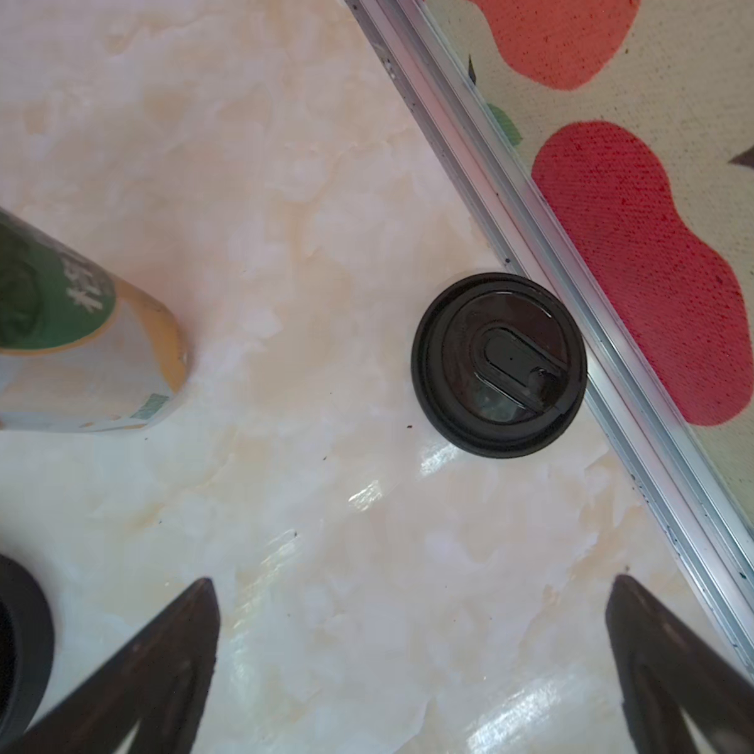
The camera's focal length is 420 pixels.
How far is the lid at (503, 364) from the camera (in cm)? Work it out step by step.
Physical span ≈ 8.4 cm
Edge pixels: (412, 376), (584, 354)
Apparent span = √((584 - 412)² + (376 - 354)²) = 173 px
Depth = focal length × physical span / apparent span = 420 × 8.4 / 173 = 20.4 cm
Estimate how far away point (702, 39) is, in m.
0.16
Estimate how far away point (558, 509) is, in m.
0.21
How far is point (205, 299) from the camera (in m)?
0.22
